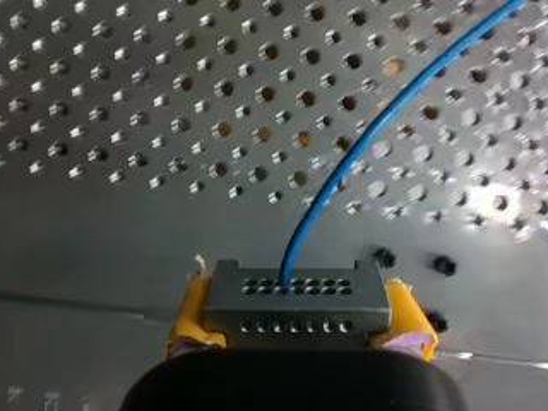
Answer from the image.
What depth would a depth sensor at the camera report for the spot at pixel x=100, y=350? Round it. Tell me briefly.
The depth is 27 cm.
Less than 50 cm between the lens and the spot at pixel x=101, y=324? Return a boolean.
true
Compute the depth of the spot at pixel x=473, y=393 in camera coordinates. Round it. Tell me briefly.
27 cm.
